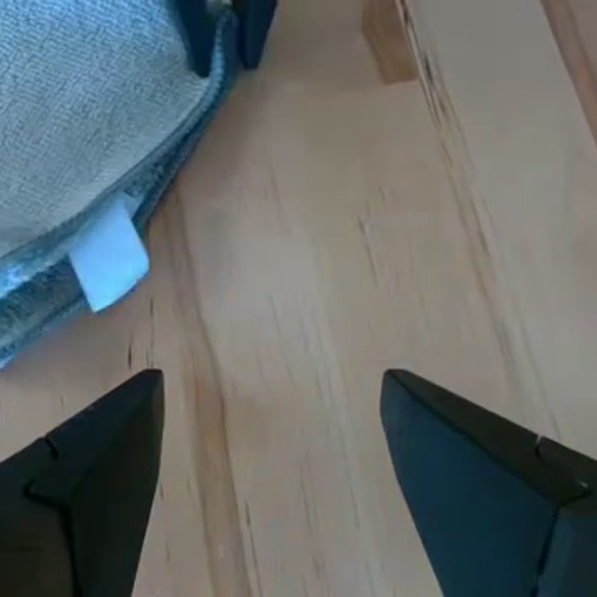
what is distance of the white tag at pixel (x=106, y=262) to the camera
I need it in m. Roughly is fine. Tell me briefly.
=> Measured from the camera, the white tag at pixel (x=106, y=262) is 0.15m away.
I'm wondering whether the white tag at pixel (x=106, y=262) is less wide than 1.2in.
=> yes
